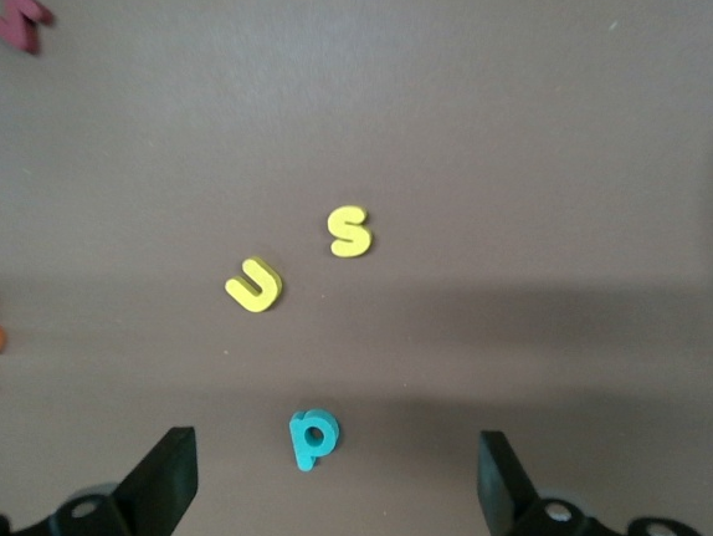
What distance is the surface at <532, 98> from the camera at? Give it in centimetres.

22.1 centimetres

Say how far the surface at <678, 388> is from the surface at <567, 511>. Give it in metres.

0.180 metres

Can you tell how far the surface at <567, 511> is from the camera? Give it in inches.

4.0 inches

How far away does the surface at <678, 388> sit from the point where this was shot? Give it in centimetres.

23.6 centimetres

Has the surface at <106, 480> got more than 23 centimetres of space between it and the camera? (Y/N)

Y

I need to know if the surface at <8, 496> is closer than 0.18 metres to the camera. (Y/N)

N

